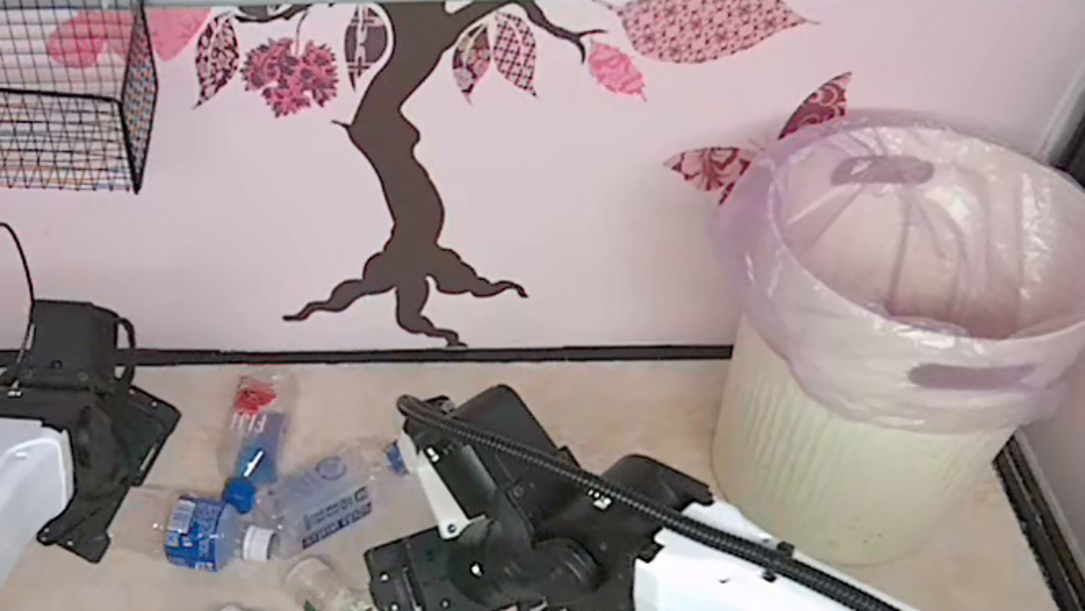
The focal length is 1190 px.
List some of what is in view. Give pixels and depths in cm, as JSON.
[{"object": "black corrugated cable conduit", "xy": [683, 536], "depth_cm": 58.7}, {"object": "white ribbed waste bin", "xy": [819, 474], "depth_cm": 99.3}]
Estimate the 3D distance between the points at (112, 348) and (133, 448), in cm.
10.5
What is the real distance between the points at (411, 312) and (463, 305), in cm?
5.8
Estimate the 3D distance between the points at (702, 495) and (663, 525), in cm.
4.2
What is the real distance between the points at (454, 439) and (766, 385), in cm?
41.8
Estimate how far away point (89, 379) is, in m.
0.79
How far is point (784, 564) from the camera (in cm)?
56.2
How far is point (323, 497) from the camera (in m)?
1.06
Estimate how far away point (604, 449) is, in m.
1.13
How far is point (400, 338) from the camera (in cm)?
127.0
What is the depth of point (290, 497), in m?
1.06
